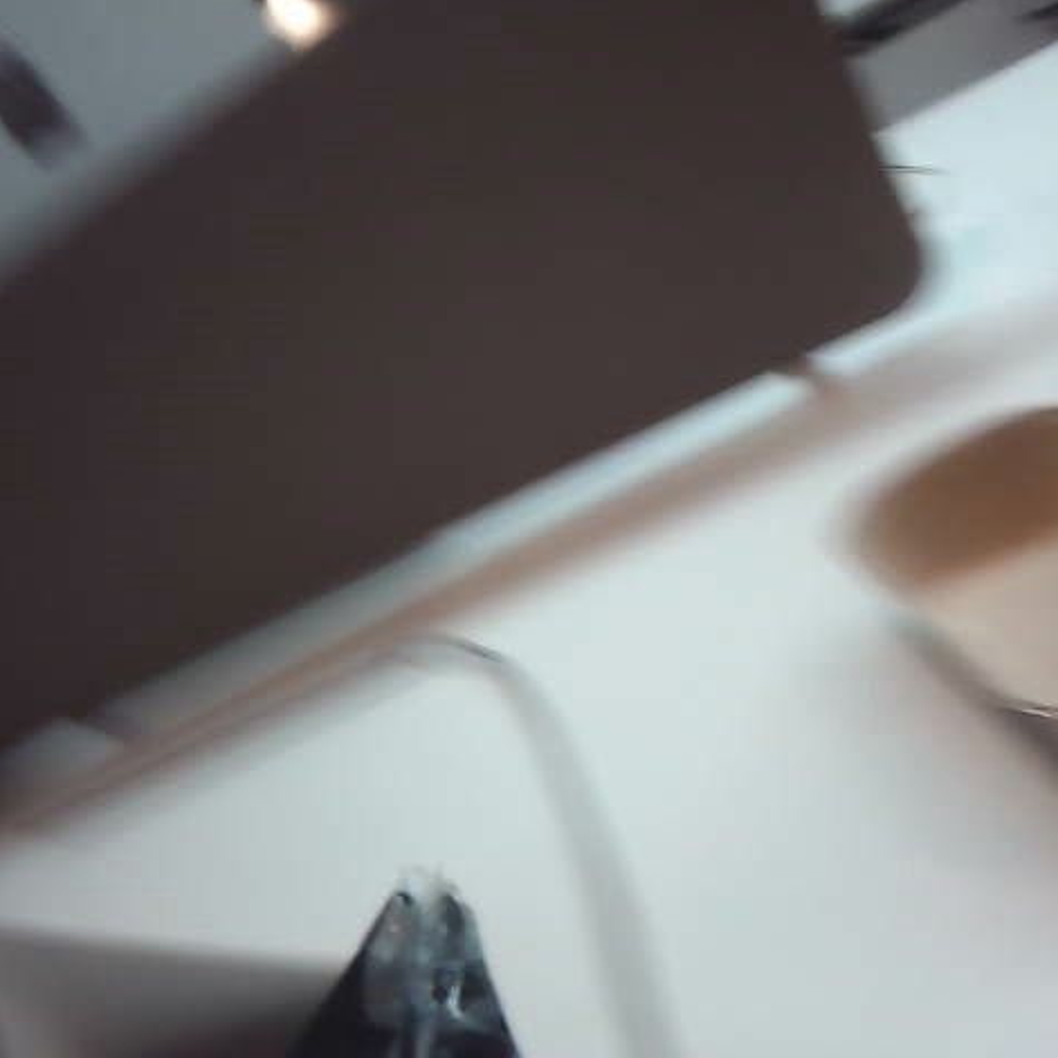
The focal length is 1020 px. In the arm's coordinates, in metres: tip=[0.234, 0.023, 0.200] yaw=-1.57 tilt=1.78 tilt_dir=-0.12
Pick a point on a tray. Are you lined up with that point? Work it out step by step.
Tray: pixel (1052, 585)
Where the gripper would land if it went straight down: below the picture
Offset right in the picture ≈ 0.134 m
Offset up in the picture ≈ 0.275 m
Picture right, in the arm's axes = (cos(yaw), sin(yaw)) = (cos(-1.57), sin(-1.57)) = (0.001, -1.000)
Picture up, in the arm's axes = (-sin(yaw), cos(yaw)) = (1.000, 0.001)
Move = offset right · picture right + offset up · picture up = 0.134 · (0.001, -1.000) + 0.275 · (1.000, 0.001) = (0.275, -0.134) m
New position = tip + move = (0.234, 0.023) + (0.275, -0.134) = (0.509, -0.111) m
Length of the move = √(0.275² + (-0.134)²) = 0.306 m
Lined up (within 0.02 m)? 0.306 ≥ 0.02, so no
